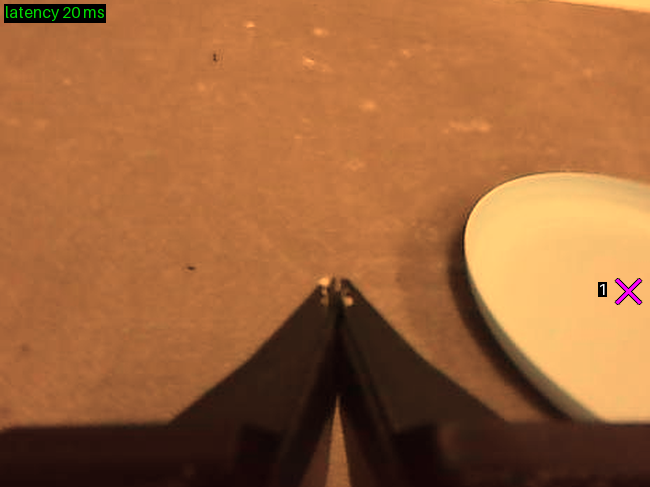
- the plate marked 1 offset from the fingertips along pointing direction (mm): 182
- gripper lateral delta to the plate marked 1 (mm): 156 to the right
